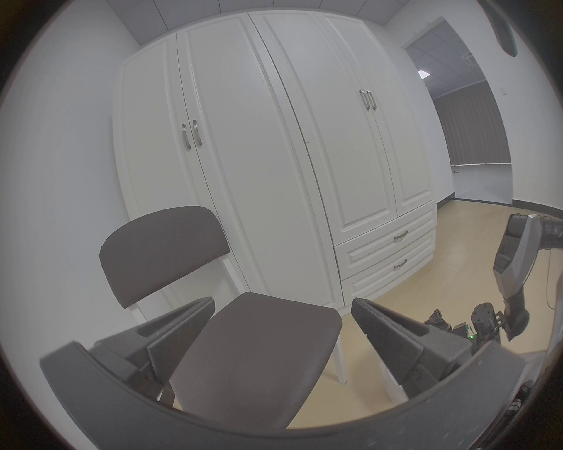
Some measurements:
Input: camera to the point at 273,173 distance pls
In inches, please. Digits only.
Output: 21.4
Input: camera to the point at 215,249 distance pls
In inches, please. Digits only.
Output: 19.0
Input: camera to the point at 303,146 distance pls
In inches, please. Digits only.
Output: 21.2
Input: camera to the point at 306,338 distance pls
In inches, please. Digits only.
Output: 10.7
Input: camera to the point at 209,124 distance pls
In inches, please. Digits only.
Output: 18.6
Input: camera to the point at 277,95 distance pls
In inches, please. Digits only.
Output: 19.1
